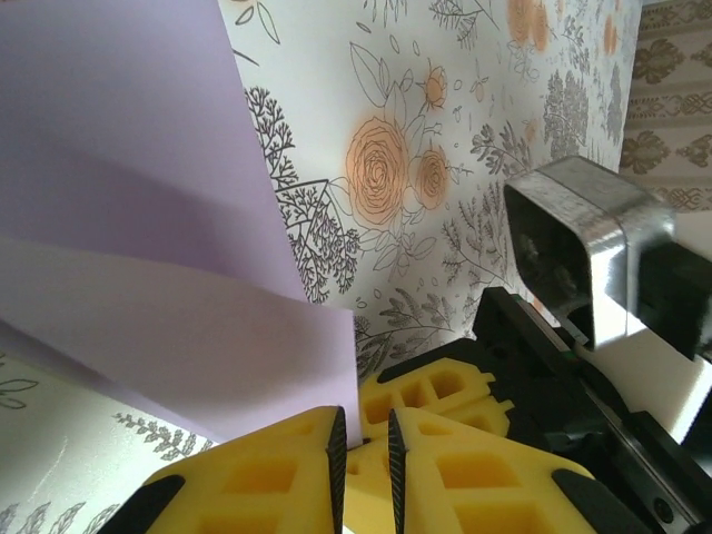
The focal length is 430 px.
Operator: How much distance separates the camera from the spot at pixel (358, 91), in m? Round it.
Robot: Maybe 0.15 metres.
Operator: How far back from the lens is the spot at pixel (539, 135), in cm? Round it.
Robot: Roughly 31 centimetres.
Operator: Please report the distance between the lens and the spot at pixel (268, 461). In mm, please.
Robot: I'd estimate 71 millimetres.
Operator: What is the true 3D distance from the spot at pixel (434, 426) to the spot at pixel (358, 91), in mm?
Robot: My estimate is 113 millimetres.
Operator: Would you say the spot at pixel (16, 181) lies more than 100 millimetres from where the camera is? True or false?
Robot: false
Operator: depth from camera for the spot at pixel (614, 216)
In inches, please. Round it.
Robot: About 4 inches.
